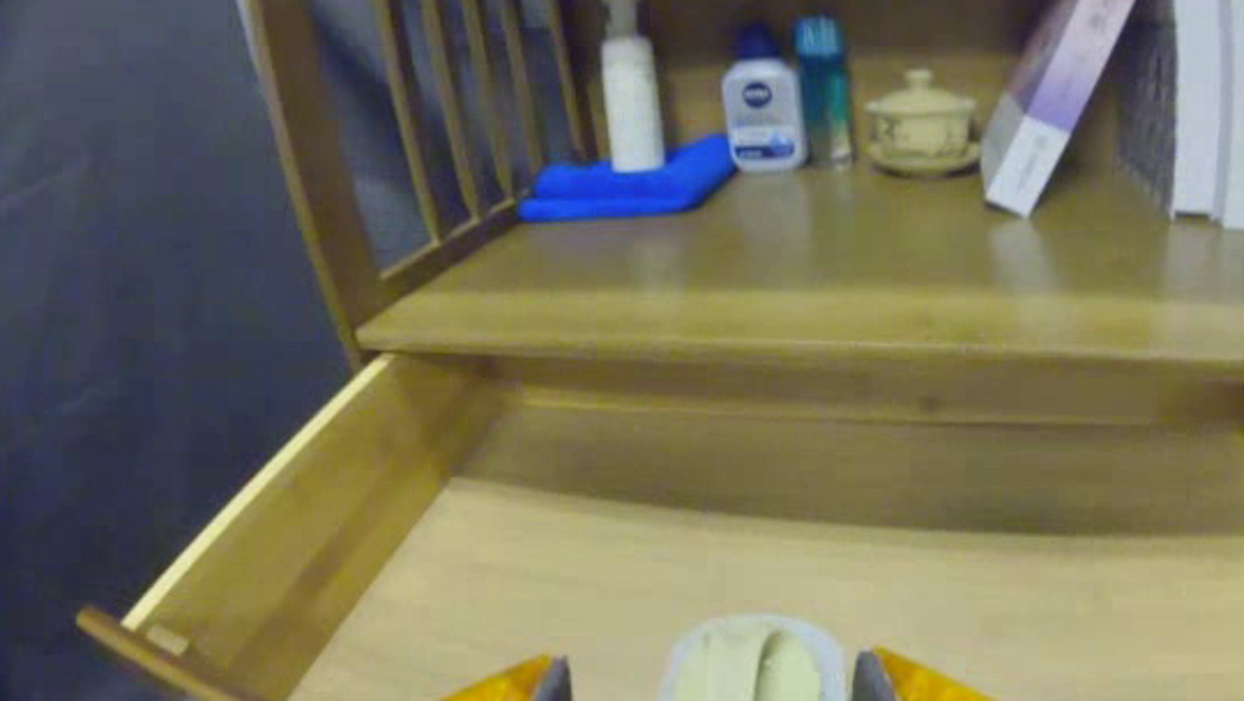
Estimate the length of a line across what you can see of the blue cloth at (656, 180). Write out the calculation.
True size ≈ 16.4 cm
Edge pixels: (522, 205), (733, 167)
Apparent size = √((733 - 522)² + (205 - 167)²) = 214 px
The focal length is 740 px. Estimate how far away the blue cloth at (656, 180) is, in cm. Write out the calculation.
Depth = focal length · true size / apparent size = 740 · 16.4 / 214 = 56.7 cm
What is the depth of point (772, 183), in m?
0.549
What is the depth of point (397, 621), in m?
0.332
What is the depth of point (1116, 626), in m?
0.273
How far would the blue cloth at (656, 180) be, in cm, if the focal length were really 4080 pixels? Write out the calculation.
Depth = focal length · true size / apparent size = 4080 · 16.4 / 214 = 312.7 cm
